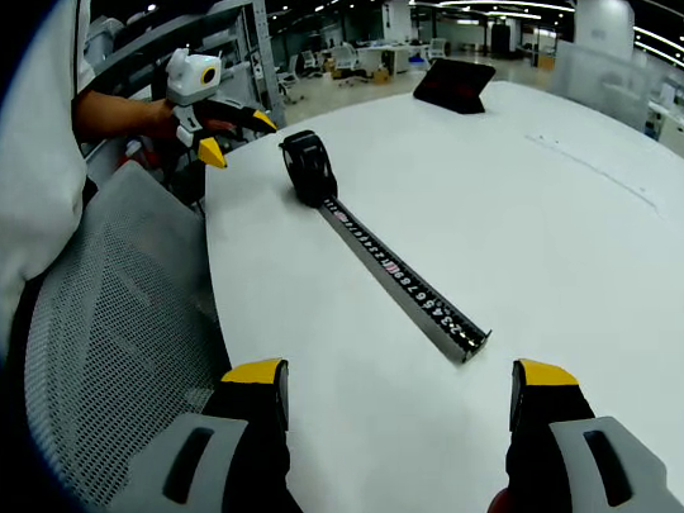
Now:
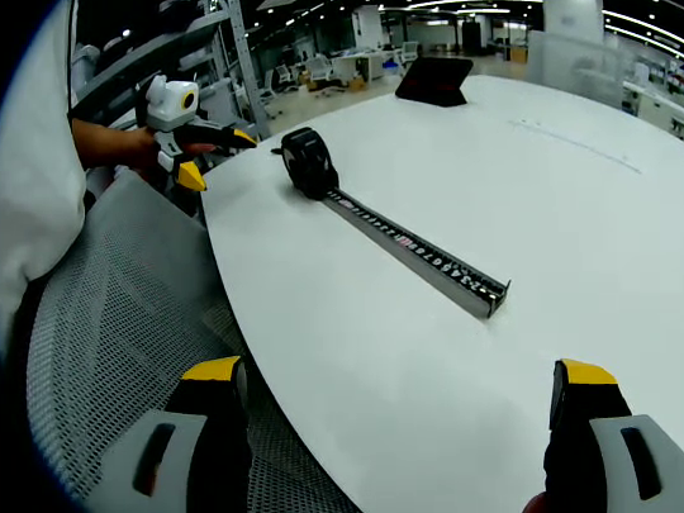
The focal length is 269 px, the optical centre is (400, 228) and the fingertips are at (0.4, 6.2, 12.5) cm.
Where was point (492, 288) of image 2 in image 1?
[471, 334]
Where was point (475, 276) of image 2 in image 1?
[457, 318]
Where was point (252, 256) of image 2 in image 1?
[245, 261]
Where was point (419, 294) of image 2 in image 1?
[398, 327]
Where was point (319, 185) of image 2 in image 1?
[316, 193]
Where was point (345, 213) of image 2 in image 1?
[338, 226]
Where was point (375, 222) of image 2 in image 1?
[366, 241]
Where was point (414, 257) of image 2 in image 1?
[398, 287]
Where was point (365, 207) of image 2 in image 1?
[359, 222]
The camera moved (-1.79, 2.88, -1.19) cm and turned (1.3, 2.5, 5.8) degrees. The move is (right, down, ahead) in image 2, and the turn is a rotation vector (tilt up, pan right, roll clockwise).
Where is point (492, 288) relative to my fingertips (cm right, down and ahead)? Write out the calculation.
In image 1: (471, 334)
Lens distortion: too large to triangulate
Depth by eye ≈ 18.8 cm
Right of the camera ≈ 6.8 cm
Down from the camera ≈ 4.4 cm
Offset = (right, down, depth) − fingertips = (6.8, 4.4, 18.8) − (0.4, 6.2, 12.5) = (6.4, -1.8, 6.3) cm
Between the fingers? no
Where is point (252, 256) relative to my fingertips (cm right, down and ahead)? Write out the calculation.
In image 1: (245, 261)
Lens distortion: too large to triangulate
Depth by eye ≈ 26.1 cm
Right of the camera ≈ -16.1 cm
Down from the camera ≈ 3.0 cm
Offset = (right, down, depth) − fingertips = (-16.1, 3.0, 26.1) − (0.4, 6.2, 12.5) = (-16.5, -3.2, 13.6) cm
Between the fingers? no
